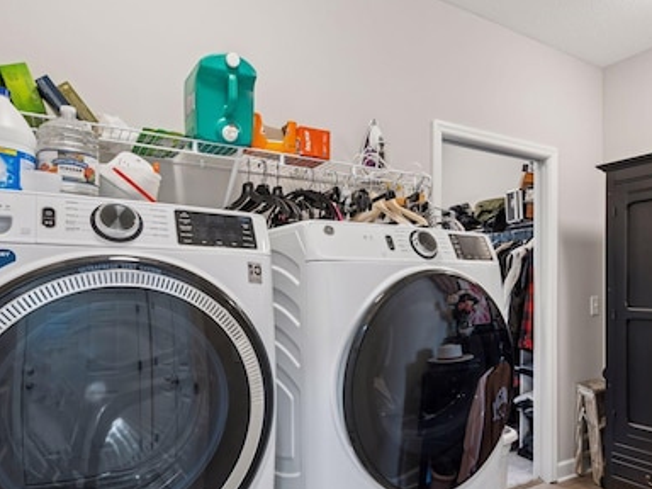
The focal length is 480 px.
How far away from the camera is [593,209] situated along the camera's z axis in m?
3.11

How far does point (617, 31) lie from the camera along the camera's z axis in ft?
9.31

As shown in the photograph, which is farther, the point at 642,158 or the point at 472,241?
the point at 642,158

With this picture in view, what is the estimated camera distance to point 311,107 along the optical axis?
2162 mm

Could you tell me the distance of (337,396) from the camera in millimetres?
1100

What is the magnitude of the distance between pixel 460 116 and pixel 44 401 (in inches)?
91.0

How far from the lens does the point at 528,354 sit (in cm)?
334

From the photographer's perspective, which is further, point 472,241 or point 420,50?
point 420,50

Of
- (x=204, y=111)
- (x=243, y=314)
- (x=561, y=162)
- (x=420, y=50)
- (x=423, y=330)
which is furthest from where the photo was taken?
(x=561, y=162)

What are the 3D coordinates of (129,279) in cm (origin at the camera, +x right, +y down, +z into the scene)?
(-37, 7, 93)

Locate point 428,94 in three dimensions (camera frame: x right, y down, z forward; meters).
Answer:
(0.52, -0.74, 2.49)

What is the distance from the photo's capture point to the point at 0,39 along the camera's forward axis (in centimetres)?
162

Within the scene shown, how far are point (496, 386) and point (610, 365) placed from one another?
5.42 ft

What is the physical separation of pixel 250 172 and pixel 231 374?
41.3 inches

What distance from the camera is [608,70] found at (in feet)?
10.7

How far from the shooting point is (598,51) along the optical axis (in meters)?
3.07

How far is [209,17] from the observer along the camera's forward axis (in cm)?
197

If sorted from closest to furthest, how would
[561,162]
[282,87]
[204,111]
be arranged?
[204,111] → [282,87] → [561,162]

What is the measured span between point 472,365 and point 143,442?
0.84 meters

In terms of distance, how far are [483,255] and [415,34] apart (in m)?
1.49

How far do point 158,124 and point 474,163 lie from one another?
133 inches

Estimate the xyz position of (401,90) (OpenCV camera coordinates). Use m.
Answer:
(0.37, -0.73, 2.41)

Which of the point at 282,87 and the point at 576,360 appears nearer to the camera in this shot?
the point at 282,87
